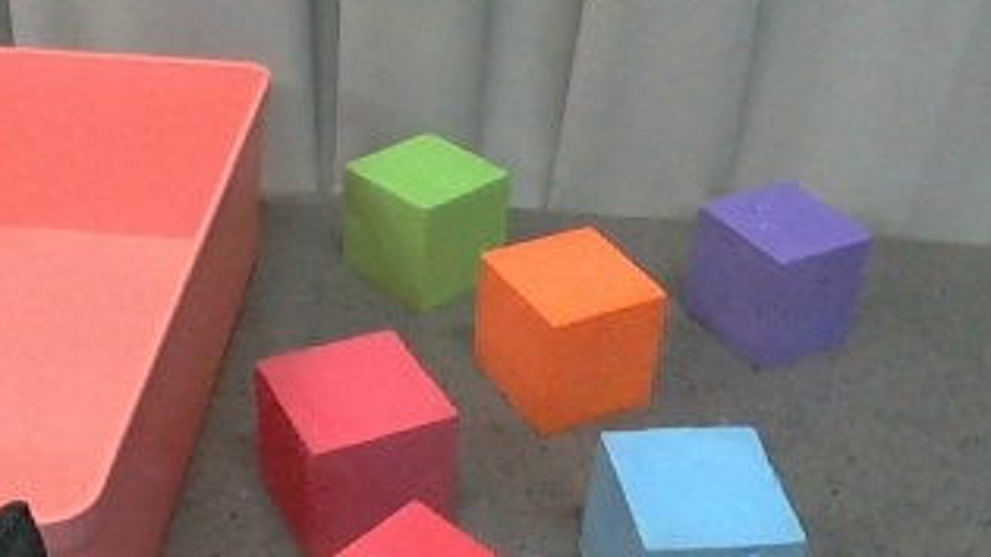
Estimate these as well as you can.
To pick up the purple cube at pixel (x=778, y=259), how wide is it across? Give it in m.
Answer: 0.081 metres
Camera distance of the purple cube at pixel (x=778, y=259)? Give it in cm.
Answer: 57.9 centimetres
